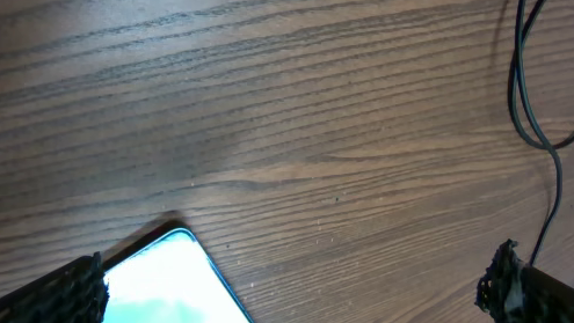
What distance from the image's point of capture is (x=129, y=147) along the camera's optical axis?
7.29 inches

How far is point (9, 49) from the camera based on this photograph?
150mm

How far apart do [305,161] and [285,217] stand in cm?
3.9

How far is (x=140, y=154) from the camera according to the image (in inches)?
7.44

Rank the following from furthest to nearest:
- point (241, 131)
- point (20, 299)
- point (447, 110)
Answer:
point (447, 110), point (241, 131), point (20, 299)

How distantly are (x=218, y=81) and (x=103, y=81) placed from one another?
5.4cm

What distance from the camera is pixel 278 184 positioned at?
0.234m

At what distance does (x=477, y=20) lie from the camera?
0.267m

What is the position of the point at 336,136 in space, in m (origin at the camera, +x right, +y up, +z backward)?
(0.032, 0.017, -0.243)

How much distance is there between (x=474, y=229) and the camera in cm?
35.7

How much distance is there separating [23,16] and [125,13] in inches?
1.54

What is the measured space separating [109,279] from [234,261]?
0.072 metres

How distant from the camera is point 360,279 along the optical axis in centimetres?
30.2

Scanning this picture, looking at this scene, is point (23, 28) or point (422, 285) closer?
point (23, 28)

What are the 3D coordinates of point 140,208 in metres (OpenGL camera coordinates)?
(-0.077, -0.025, -0.199)

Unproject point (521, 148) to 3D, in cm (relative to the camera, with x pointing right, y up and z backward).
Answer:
(21.9, 1.2, -35.0)

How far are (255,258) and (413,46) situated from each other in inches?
6.85

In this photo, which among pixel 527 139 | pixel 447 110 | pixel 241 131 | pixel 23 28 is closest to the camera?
pixel 23 28

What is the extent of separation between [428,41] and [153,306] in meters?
0.240

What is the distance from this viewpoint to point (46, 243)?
0.183 meters

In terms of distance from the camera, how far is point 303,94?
22.1 cm

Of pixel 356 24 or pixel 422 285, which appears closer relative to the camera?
pixel 356 24
